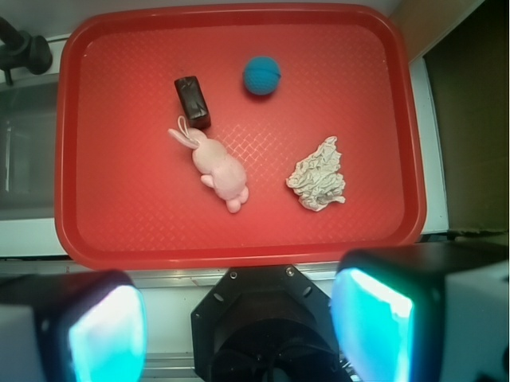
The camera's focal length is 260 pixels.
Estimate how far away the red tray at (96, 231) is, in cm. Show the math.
Actual span ≈ 40.6 cm
Edges: (57, 142), (416, 128)
Span in the image = √((416 - 57)² + (142 - 128)²) = 359 px
Distance from the camera = focal length × actual span / span in the image = 260 × 40.6 / 359 = 29.4 cm
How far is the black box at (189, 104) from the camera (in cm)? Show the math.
Actual span ≈ 2.4 cm
Edges: (182, 107), (204, 99)
Span in the image = √((204 - 182)² + (107 - 99)²) = 23 px
Distance from the camera = focal length × actual span / span in the image = 260 × 2.4 / 23 = 27.1 cm
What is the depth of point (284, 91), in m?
0.30
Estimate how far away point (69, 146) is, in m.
0.29
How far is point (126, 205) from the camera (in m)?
0.29
